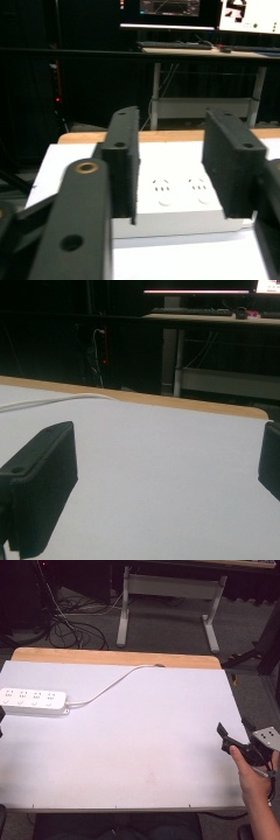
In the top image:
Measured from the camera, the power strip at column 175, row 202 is 26 centimeters away.
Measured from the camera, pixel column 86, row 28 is 189 centimeters away.
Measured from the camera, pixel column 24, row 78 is 132 centimeters away.
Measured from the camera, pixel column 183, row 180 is 29 centimeters away.
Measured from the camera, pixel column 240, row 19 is 161 centimeters away.
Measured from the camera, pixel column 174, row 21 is 159 centimeters away.
